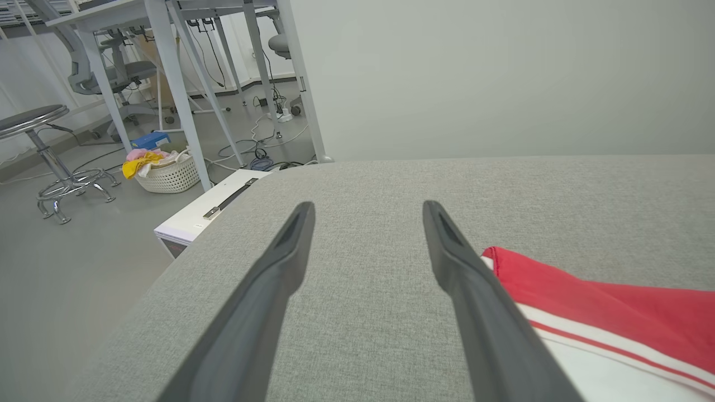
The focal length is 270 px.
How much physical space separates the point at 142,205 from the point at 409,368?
161.1 cm

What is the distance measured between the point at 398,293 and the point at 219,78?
3065 millimetres

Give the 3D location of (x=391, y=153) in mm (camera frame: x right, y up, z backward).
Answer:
(92, 102, -723)

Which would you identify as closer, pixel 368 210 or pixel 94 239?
pixel 368 210

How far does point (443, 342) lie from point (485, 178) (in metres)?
0.230

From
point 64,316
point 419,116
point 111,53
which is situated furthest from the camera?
point 111,53

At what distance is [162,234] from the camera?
750 mm

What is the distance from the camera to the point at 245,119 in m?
2.173

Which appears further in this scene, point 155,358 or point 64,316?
point 64,316

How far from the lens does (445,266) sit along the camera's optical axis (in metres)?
0.084

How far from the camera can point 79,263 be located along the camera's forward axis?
1.053m

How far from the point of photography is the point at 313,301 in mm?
245

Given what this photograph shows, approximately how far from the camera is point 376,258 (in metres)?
0.271

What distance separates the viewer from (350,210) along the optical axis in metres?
0.344

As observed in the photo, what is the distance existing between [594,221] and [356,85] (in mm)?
525

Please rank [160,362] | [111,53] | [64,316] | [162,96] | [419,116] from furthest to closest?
[162,96] → [111,53] → [64,316] → [419,116] → [160,362]

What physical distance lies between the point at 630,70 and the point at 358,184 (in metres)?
0.561

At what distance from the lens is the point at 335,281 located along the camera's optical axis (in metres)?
0.258

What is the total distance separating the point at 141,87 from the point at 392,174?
10.015 ft

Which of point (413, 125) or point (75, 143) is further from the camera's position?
point (75, 143)

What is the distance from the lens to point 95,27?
1.095 meters

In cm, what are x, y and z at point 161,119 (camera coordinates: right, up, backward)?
(-163.9, 60.7, -222.5)

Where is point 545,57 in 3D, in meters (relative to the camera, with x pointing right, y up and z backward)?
(0.361, 0.257, -0.508)
